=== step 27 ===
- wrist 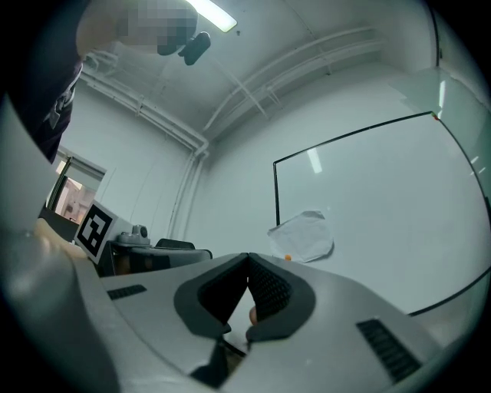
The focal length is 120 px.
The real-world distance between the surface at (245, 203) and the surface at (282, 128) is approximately 3 feet.
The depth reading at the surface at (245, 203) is 4 feet.
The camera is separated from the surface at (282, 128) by 4 feet.
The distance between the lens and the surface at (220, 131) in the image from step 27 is 7 feet.
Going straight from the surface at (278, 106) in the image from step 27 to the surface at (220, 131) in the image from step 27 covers 4 feet.
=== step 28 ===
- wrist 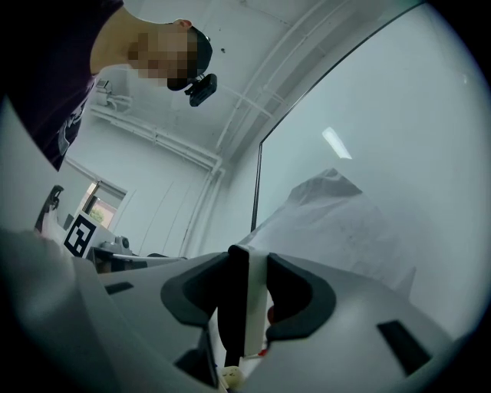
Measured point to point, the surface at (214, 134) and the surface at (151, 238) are 8 feet apart.
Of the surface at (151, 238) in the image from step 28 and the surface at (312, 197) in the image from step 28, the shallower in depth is the surface at (312, 197) in the image from step 28.
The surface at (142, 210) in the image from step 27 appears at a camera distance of 4 feet.
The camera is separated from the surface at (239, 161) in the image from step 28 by 9 feet.
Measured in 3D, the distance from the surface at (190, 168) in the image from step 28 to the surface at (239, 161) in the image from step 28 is 4 feet.
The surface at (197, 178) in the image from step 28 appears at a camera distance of 7 feet.
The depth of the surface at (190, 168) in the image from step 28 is 7 feet.
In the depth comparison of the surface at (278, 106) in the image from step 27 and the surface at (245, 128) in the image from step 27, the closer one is the surface at (278, 106) in the image from step 27.
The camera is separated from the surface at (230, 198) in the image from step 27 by 5 feet.
